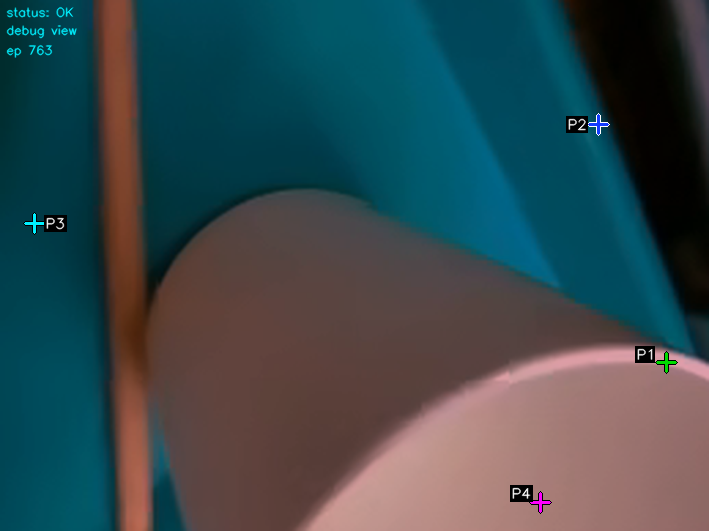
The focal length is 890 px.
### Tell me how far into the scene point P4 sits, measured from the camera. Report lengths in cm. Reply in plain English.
From the lens, point P4 is about 14.4 cm away.

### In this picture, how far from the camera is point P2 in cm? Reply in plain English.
The depth of point P2 is 17.6 cm.

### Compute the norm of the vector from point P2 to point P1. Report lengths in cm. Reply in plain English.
Point P2 and point P1 sit about 8.0 cm from each other.

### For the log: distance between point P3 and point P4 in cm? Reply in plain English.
Measured in 3D, the distance from point P3 to point P4 is 9.6 cm.

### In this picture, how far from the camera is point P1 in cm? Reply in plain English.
The depth of point P1 is 10.5 cm.

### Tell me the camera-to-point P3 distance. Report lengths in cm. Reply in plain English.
Point P3 appears at a camera distance of 15.3 cm.

